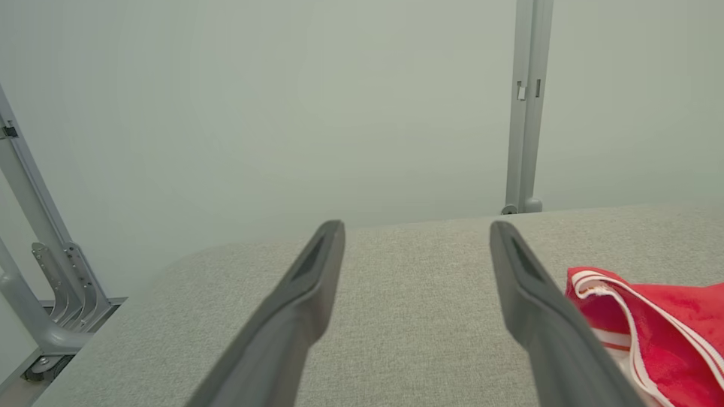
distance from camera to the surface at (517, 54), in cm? 66.6 centimetres
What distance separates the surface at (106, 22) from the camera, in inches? 27.3 inches
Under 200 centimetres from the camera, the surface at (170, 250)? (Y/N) Y
